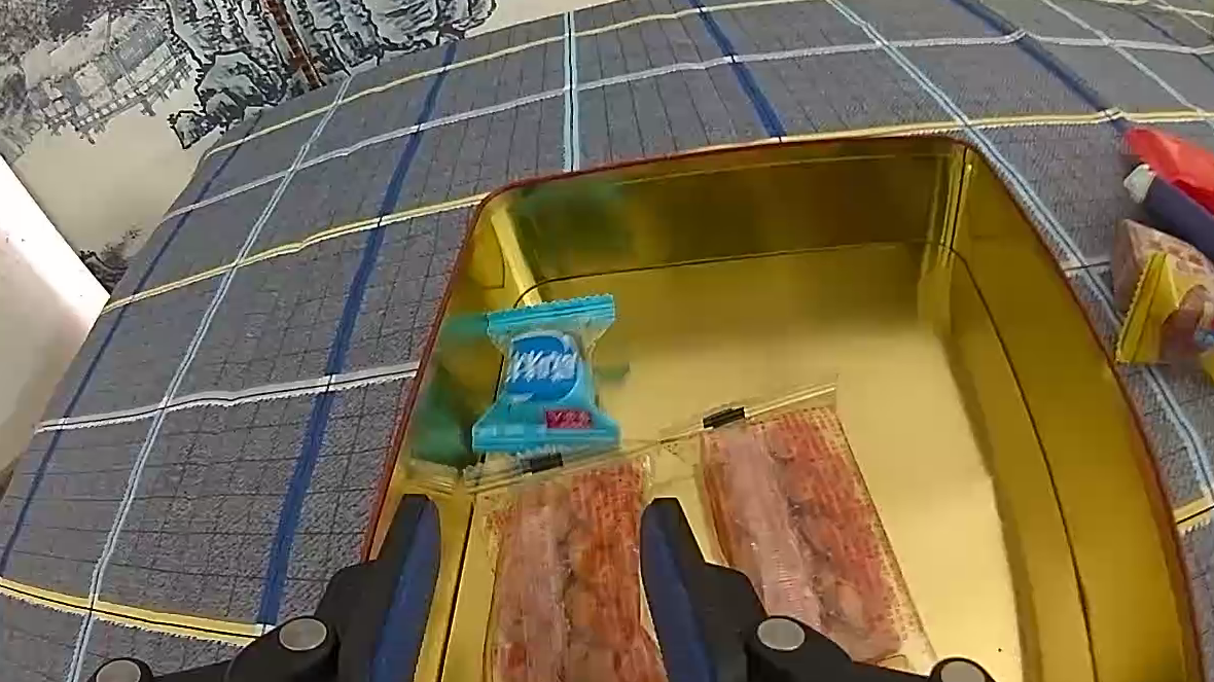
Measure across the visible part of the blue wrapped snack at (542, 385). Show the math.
Real size: about 5.0 cm
Edges: (540, 303), (545, 458)
Size in pixels = sqrt((545 - 540)^2 + (458 - 303)^2) = 155 px
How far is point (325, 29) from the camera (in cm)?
59.0
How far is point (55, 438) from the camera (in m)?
0.294
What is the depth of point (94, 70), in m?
0.570
